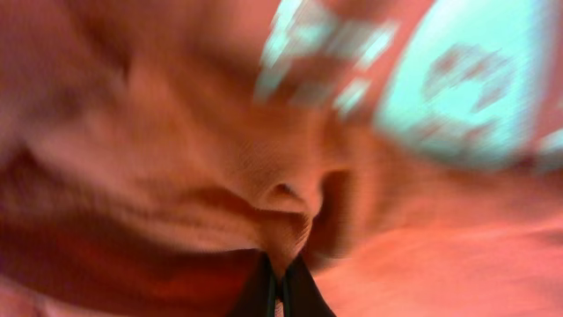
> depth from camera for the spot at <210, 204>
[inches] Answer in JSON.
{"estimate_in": 4.3}
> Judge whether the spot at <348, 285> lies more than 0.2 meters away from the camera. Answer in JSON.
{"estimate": false}
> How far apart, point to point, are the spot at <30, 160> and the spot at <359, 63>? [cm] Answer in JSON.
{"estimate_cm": 12.8}
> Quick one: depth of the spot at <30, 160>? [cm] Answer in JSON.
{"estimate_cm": 10.5}
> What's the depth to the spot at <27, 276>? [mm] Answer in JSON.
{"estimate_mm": 108}
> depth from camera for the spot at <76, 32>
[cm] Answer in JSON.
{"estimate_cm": 9.9}
